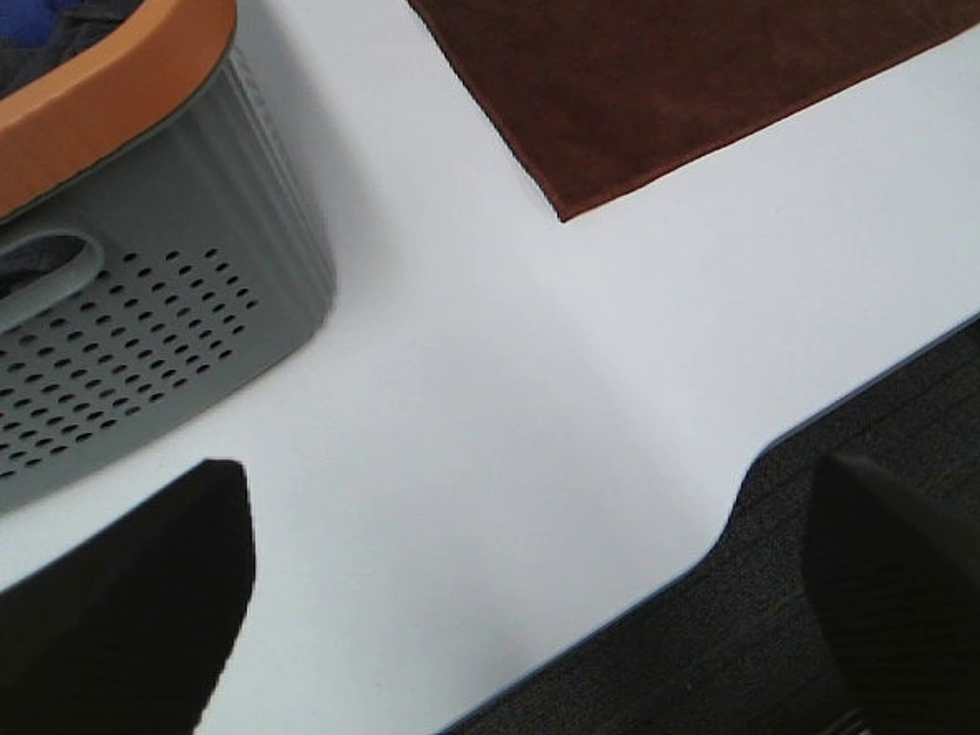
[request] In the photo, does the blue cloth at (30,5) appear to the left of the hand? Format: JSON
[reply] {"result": true}
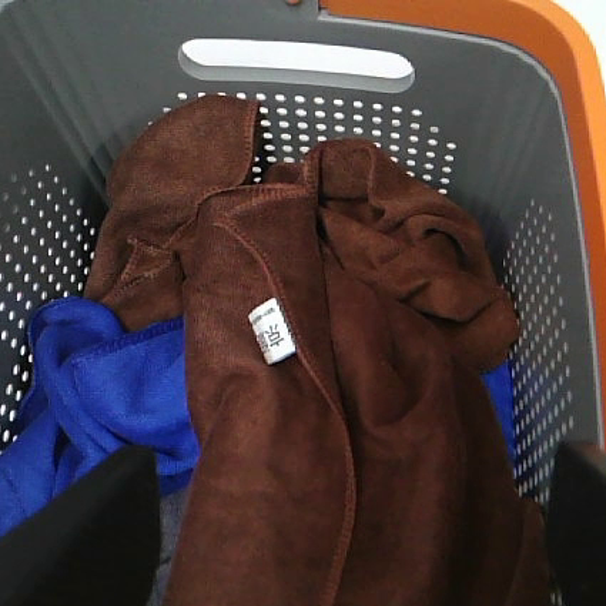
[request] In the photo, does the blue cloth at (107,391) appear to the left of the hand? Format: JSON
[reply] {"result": true}
